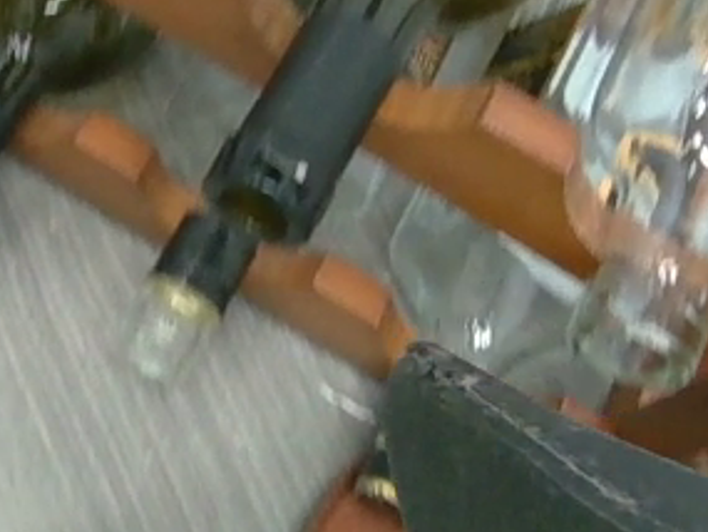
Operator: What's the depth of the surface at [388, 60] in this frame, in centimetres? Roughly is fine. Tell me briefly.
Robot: The surface at [388, 60] has a depth from the camera of 28 centimetres.
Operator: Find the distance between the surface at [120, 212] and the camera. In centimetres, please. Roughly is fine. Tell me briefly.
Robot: In this image, the depth of the surface at [120, 212] is roughly 39 centimetres.
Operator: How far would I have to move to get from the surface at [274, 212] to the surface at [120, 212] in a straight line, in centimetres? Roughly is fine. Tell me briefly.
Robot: The surface at [274, 212] and the surface at [120, 212] are 15 centimetres apart.
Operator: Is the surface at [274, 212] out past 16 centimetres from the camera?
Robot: Yes
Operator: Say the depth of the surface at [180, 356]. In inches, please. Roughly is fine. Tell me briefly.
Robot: The z-distance from the camera to the surface at [180, 356] is 14 inches.
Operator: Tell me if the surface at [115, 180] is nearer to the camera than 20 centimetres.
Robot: No
